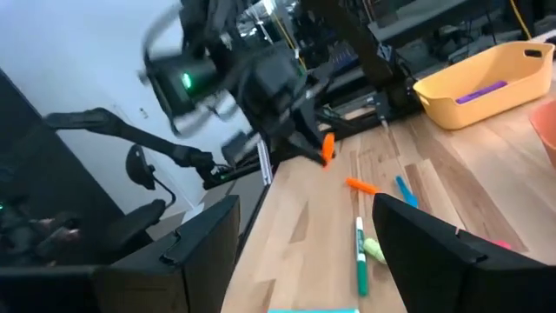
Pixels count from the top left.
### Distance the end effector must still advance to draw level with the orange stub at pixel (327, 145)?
23.3 cm

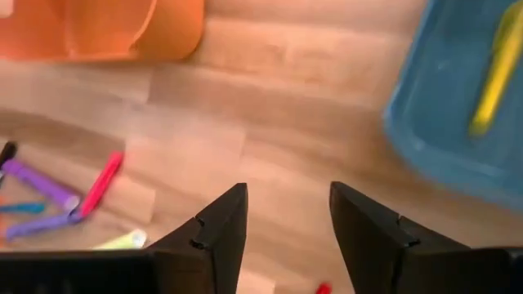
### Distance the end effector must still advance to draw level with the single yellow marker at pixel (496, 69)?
8.6 cm

